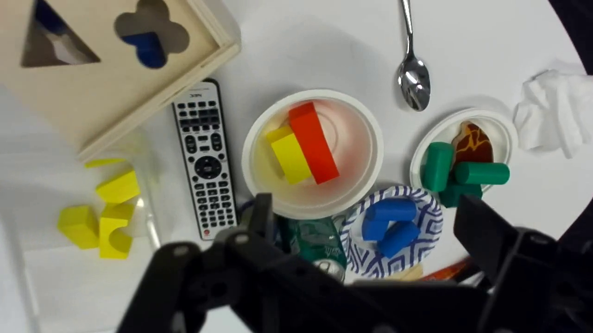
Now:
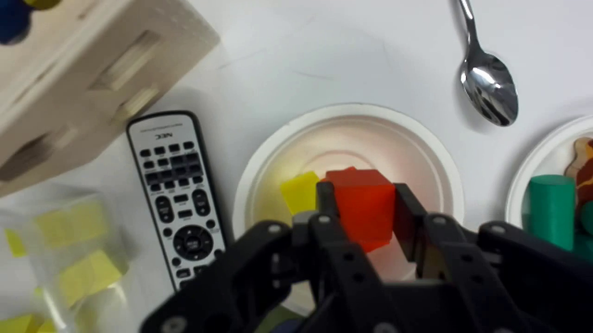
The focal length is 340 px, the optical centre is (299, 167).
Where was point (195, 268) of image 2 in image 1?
[207, 184]
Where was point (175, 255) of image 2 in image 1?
[195, 174]
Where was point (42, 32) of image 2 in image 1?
[173, 65]
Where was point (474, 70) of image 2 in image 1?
[407, 73]
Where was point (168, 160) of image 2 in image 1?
[197, 112]
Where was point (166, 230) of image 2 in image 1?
[190, 158]
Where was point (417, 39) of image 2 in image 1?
[374, 44]
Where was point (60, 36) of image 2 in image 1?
[188, 74]
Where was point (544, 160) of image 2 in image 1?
[440, 133]
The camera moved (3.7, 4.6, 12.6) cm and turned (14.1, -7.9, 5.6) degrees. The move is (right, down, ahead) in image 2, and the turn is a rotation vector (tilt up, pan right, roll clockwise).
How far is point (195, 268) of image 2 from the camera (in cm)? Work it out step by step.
Match in image 1: (207, 184)
Lens distortion: small
With the camera's turn undone = (207, 184) rotated by (-14.1, 7.9, -5.6) degrees = (259, 276)
Disparity in x = 259 - 195 = 64 px
Pixels from centre = 259 - 299 = -40 px
Depth = (focal length * move right - pixels from centre * move ahead) / disparity = (340 * 3.7 - (-40) * 12.6) / 64 = (1258 - (-504)) / 64 = 1762 / 64 = 27.5 cm
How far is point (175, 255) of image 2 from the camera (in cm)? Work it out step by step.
Match in image 1: (195, 174)
Lens distortion: small
With the camera's turn undone = (195, 174) rotated by (-14.1, 7.9, -5.6) degrees = (247, 266)
Disparity in x = 247 - 175 = 72 px
Pixels from centre = 247 - 299 = -52 px
Depth = (focal length * move right - pixels from centre * move ahead) / disparity = (340 * 3.7 - (-52) * 12.6) / 72 = (1258 - (-655.2)) / 72 = 1913.2 / 72 = 26.6 cm
